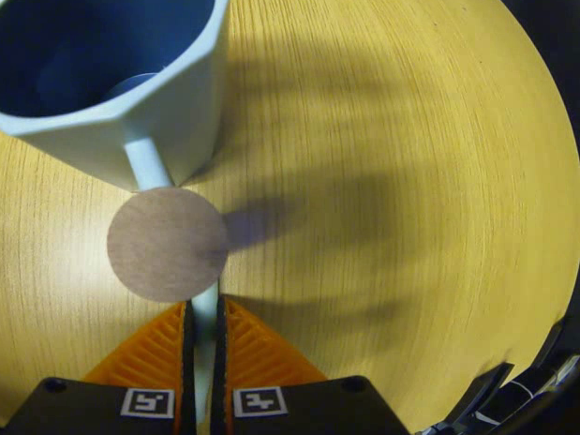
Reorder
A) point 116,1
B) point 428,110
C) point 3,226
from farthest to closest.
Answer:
1. point 428,110
2. point 3,226
3. point 116,1

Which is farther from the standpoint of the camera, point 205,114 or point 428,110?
point 428,110

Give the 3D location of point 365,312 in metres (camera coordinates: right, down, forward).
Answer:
(0.047, 0.062, 0.164)

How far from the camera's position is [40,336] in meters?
0.117

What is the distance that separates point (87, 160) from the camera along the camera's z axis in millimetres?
70

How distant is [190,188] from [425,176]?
0.470 feet

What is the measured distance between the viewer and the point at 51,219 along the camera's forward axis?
0.124 m

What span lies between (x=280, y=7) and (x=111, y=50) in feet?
0.418

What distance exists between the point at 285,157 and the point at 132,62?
100mm

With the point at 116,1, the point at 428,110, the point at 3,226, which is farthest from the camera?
the point at 428,110

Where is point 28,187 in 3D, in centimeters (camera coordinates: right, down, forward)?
(-14.3, -1.5, 12.0)

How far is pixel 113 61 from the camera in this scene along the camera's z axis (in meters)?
0.110

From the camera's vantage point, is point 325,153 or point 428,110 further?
point 428,110

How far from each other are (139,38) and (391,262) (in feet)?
0.616

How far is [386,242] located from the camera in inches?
6.63

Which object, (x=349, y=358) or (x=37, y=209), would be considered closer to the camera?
(x=37, y=209)

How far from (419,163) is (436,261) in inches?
2.74

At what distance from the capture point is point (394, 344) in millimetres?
169

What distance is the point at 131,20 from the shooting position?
0.085 meters

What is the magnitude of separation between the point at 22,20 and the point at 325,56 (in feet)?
0.554

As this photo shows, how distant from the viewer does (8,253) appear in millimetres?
115

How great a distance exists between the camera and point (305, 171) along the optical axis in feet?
0.520

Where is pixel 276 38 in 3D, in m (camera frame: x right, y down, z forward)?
(-0.001, -0.126, 0.159)
